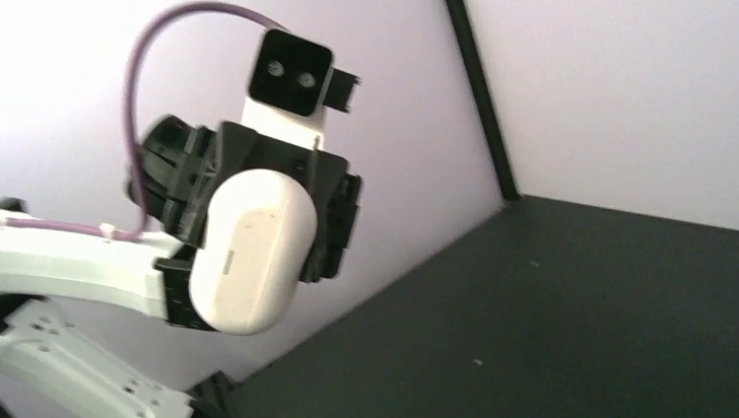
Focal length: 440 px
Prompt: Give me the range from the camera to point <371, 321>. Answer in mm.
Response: 765 mm

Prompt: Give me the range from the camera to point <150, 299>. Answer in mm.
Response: 340 mm

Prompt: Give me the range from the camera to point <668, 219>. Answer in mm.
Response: 721 mm

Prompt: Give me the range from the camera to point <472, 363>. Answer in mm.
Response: 594 mm

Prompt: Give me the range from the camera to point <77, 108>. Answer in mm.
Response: 623 mm

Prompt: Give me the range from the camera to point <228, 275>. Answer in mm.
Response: 156 mm

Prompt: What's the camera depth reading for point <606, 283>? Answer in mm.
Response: 639 mm

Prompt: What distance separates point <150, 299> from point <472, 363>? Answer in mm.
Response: 423 mm

